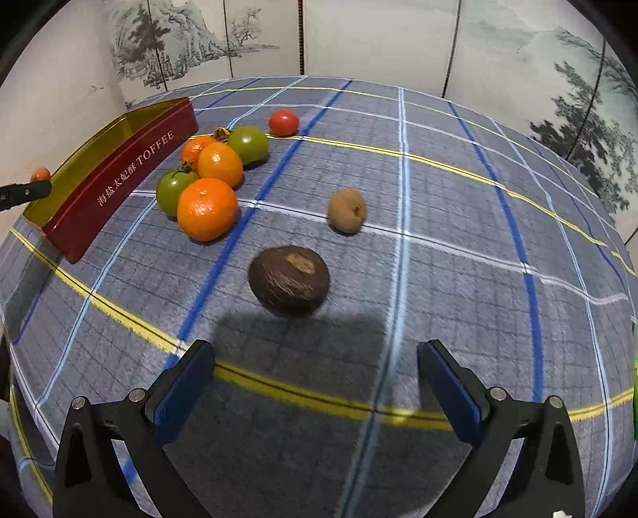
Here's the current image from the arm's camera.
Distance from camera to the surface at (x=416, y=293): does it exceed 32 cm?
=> no
